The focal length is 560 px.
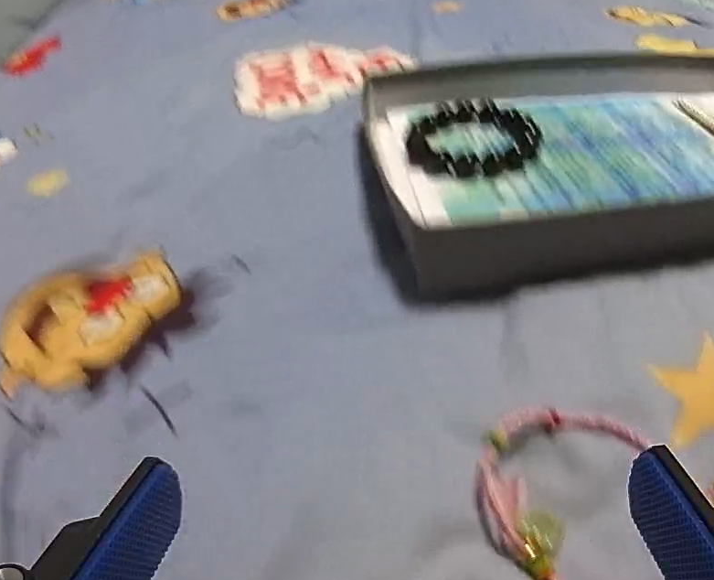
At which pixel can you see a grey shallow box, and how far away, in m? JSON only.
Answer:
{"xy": [644, 237], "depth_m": 0.216}

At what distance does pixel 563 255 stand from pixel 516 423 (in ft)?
0.261

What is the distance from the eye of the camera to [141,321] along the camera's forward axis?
0.223 meters

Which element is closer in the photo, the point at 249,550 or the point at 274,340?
the point at 249,550

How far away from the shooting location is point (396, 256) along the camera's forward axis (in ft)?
0.823

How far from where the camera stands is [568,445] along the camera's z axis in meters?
0.167

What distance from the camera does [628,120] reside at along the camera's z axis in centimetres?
33.8

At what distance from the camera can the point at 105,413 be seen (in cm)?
18.3

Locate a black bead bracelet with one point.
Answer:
(474, 140)

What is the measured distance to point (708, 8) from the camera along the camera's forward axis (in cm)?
63.1

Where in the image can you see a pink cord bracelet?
(567, 520)

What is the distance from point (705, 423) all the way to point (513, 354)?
0.076 metres

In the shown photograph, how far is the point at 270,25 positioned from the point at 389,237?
0.428 metres

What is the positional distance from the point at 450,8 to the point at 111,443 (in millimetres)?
593

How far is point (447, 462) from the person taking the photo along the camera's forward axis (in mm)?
165

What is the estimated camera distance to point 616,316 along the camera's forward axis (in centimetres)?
20.5

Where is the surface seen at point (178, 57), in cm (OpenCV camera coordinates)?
(-18.2, -23.3, 51.4)

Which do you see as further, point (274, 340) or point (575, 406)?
point (274, 340)

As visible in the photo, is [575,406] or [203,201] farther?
[203,201]

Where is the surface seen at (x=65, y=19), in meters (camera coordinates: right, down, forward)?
(-0.463, -0.419, 0.723)
